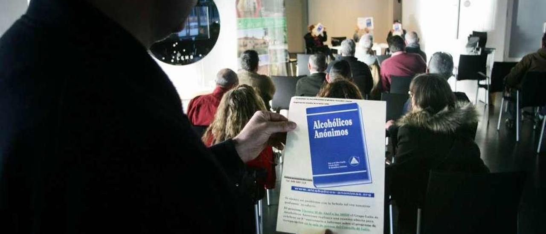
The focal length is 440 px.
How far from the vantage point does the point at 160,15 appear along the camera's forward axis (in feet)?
1.77

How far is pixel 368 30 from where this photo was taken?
12.6m

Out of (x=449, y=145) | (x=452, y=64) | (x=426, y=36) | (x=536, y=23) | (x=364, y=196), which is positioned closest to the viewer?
(x=364, y=196)

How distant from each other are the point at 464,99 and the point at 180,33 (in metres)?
2.80

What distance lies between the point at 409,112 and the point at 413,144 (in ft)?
1.27

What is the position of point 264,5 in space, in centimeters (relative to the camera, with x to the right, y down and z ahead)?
(-13, -161, 632)

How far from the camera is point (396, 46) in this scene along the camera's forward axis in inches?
214

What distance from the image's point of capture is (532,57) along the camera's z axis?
17.5ft

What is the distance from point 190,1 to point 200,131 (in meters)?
2.80

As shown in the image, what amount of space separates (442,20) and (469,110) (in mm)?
6571

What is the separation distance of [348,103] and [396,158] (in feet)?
4.78

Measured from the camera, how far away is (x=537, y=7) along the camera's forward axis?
24.3 ft

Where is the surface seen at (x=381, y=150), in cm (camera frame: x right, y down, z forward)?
(29, 9, 116)

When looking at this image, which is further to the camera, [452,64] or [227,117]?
[452,64]

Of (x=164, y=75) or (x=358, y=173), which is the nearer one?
(x=164, y=75)

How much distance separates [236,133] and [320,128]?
1.60 meters

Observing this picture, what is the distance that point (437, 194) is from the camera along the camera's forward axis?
2.09m

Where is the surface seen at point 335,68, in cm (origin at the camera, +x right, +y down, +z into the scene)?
(58, -44, 406)

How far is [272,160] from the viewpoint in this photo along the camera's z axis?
2.89 metres

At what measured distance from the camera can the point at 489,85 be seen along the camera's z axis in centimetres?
593

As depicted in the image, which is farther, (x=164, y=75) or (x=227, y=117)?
(x=227, y=117)

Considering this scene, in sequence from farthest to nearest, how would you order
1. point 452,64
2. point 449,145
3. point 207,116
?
point 452,64 > point 207,116 > point 449,145

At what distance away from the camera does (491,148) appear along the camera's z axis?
4.97 metres
